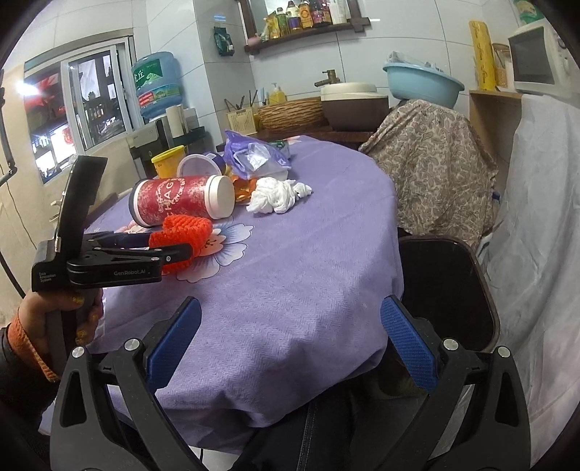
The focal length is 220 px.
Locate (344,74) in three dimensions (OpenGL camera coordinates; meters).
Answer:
(0.293, 0.868, -0.956)

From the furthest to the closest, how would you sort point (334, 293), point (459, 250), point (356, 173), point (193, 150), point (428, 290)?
point (193, 150), point (428, 290), point (459, 250), point (356, 173), point (334, 293)

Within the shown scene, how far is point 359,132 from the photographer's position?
71.4 centimetres

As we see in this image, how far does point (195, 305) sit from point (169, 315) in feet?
0.350

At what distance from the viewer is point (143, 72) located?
0.745 metres

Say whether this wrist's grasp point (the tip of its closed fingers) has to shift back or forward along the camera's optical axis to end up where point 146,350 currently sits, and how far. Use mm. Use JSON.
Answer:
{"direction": "back", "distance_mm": 64}

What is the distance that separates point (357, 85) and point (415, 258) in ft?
1.968

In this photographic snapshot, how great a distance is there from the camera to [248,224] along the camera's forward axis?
0.966ft

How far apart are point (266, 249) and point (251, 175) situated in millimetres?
152

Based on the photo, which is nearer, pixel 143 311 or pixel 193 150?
pixel 143 311

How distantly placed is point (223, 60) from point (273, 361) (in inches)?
54.76

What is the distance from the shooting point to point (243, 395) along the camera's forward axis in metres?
0.132

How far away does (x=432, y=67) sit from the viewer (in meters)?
0.560

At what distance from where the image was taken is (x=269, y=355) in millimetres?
141

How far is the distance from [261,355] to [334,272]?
96 mm

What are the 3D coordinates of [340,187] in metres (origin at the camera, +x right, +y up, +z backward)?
(0.075, 0.069, -0.321)

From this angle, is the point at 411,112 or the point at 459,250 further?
the point at 411,112

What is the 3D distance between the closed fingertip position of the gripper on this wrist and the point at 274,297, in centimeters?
5.9

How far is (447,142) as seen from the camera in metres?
0.568

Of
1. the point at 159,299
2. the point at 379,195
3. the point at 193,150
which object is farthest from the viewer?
the point at 193,150

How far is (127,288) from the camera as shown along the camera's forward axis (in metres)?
0.221

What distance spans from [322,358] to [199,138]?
1185mm

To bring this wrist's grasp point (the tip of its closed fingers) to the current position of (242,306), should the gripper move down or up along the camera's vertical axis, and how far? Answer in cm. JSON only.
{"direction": "down", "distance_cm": 2.5}

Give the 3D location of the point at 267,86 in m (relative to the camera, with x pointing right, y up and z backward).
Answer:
(-0.147, 0.937, -1.186)

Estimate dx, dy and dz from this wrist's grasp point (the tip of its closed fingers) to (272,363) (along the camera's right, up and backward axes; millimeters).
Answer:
(-14, -55, -10)

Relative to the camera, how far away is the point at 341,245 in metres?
0.224

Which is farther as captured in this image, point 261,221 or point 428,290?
point 428,290
